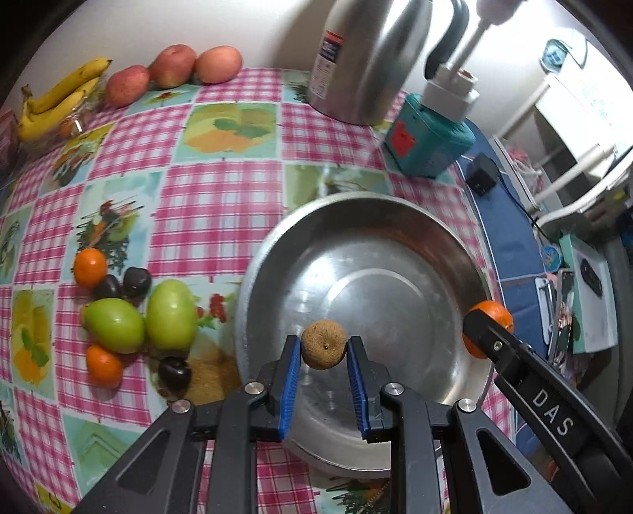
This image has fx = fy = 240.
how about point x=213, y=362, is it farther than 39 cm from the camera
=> no
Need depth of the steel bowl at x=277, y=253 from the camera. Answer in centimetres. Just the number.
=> 16.8
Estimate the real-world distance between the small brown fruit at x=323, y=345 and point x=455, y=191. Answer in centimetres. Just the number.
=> 29.1
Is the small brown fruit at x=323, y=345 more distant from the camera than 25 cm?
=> no
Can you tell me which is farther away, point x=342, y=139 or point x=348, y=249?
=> point x=342, y=139
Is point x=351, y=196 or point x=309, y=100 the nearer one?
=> point x=351, y=196
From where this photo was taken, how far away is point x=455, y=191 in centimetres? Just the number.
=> 28.1
